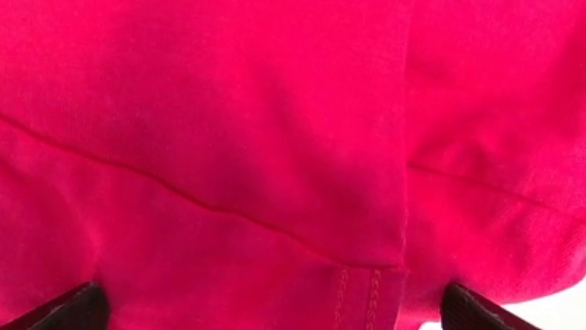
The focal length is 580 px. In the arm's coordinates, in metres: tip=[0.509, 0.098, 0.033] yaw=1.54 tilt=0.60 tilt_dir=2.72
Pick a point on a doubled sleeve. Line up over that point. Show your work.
Doubled sleeve: at (569, 55)
Where the gripper would land: (269, 291)
Offset right in the picture: about 0.074 m
Offset up in the picture: about 0.059 m
Picture right, in the arm's axes = (cos(yaw), sin(yaw)) = (cos(1.54), sin(1.54)) = (0.031, 1.000)
Picture up, in the arm's axes = (-sin(yaw), cos(yaw)) = (-1.000, 0.031)
Move = offset right * picture right + offset up * picture up = 0.074 * (0.031, 1.000) + 0.059 * (-1.000, 0.031) = (-0.057, 0.076) m
New position = tip + move = (0.509, 0.098) + (-0.057, 0.076) = (0.452, 0.174) m
Length of the move = sqrt((-0.057)^2 + 0.076^2) = 0.095 m
Lined up before moving (within 0.02 m)? 0.095 >= 0.02, so no
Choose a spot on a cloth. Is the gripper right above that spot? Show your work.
Cloth: at (270, 104)
Where the gripper would land: (269, 291)
Offset right in the picture: about -0.001 m
Offset up in the picture: about 0.048 m
Picture right, in the arm's axes = (cos(yaw), sin(yaw)) = (cos(1.54), sin(1.54)) = (0.031, 1.000)
Picture up, in the arm's axes = (-sin(yaw), cos(yaw)) = (-1.000, 0.031)
Move = offset right * picture right + offset up * picture up = -0.001 * (0.031, 1.000) + 0.048 * (-1.000, 0.031) = (-0.048, 0.000) m
New position = tip + move = (0.509, 0.098) + (-0.048, 0.000) = (0.461, 0.098) m
Length of the move = sqrt((-0.048)^2 + 0.000^2) = 0.048 m
Lined up (within 0.02 m)? 0.048 >= 0.02, so no
